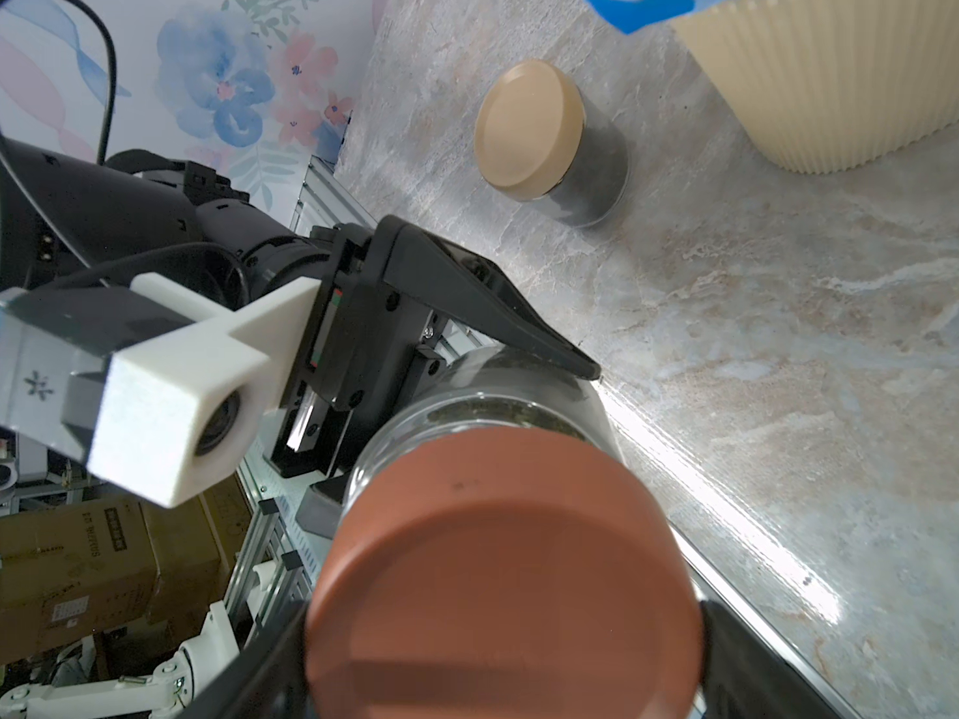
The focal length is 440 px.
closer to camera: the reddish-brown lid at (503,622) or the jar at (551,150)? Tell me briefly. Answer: The reddish-brown lid is the nearer one.
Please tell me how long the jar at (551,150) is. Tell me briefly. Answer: 12.6 centimeters.
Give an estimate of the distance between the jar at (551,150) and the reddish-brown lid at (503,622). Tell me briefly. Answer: It comes to 27.7 centimeters.
